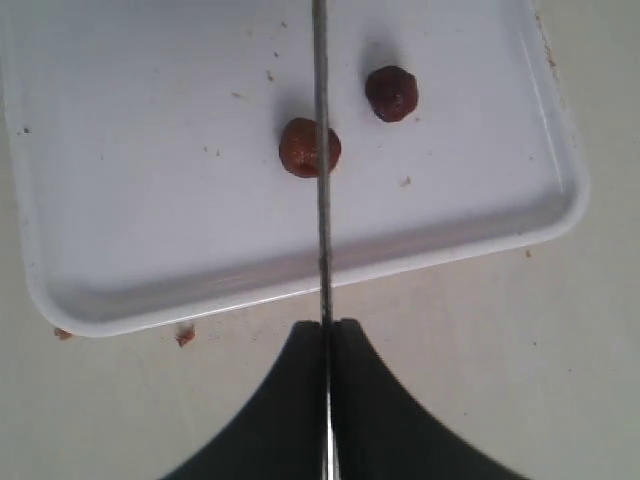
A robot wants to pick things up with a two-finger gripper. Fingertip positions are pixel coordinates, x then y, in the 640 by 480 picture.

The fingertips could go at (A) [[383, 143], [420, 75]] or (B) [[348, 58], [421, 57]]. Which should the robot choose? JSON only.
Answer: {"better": "A", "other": "slips"}

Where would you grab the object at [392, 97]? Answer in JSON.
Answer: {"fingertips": [[344, 74], [428, 127]]}

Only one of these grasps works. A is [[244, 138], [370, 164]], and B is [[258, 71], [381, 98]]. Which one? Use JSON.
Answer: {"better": "A", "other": "misses"}

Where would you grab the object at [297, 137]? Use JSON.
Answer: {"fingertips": [[258, 134], [360, 159]]}

